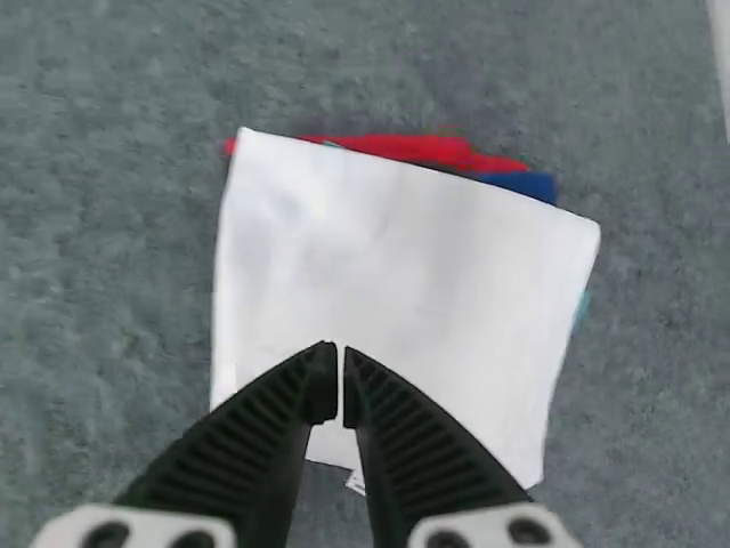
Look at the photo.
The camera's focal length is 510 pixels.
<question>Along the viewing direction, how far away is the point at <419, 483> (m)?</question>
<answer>0.086 m</answer>
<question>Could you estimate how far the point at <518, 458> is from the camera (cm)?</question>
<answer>32.6 cm</answer>
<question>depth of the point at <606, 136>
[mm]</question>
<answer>379 mm</answer>
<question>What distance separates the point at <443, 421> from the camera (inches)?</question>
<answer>4.0 in</answer>
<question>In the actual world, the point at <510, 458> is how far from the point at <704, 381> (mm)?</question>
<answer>174 mm</answer>
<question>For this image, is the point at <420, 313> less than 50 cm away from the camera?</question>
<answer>Yes</answer>
